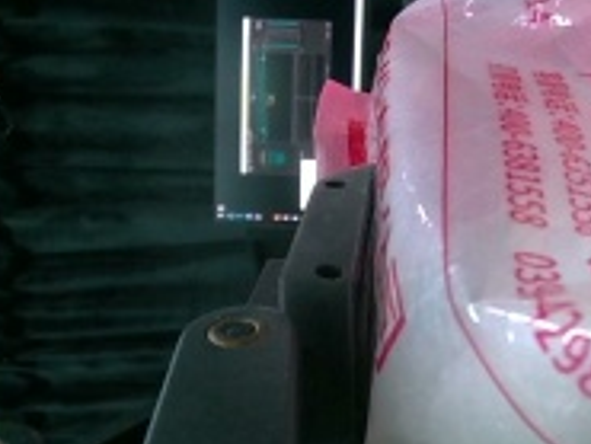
camera to the surface at (292, 349) longer than camera to the surface at (301, 180)?
No
Which of these is closer to the viewer: the surface at (1, 301) or the surface at (317, 343)?
The surface at (317, 343), by the look of it.
The surface at (257, 116): more than 4ft from the lens or not?
Yes
In this picture, how far from the camera is the surface at (27, 94)? A rough figure will do.
That's 7ft.
